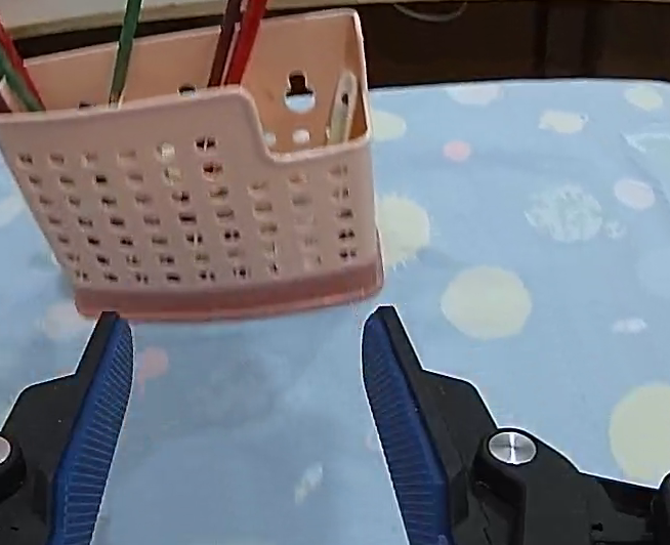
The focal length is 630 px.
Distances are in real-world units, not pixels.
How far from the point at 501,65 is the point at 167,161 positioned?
61.3 cm

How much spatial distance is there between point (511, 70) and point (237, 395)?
0.63 meters

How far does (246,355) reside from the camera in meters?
0.34

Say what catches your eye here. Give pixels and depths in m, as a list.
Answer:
- pale utensil handle (343, 103): 0.324 m
- blue dotted cloth (602, 355): 0.316 m
- pink perforated utensil holder (203, 191): 0.293 m

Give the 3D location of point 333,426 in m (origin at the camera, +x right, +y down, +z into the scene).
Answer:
(0.001, 0.076, 0.307)

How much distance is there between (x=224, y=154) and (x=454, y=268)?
0.16 m

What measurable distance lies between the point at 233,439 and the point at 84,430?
0.23 m

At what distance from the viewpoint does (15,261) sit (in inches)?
15.88

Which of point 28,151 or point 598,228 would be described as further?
point 598,228

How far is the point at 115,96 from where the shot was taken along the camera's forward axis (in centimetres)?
30.8

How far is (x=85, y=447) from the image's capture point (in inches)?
3.35

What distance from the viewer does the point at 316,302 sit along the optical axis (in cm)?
35.7

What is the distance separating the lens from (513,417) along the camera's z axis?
29.9cm

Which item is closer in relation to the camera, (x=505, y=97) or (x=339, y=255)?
(x=339, y=255)

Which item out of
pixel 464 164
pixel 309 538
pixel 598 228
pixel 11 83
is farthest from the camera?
pixel 464 164

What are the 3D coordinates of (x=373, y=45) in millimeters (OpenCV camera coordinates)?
(50, -269, 728)

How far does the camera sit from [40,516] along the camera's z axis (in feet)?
0.23

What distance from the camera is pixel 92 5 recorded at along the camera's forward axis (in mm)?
622
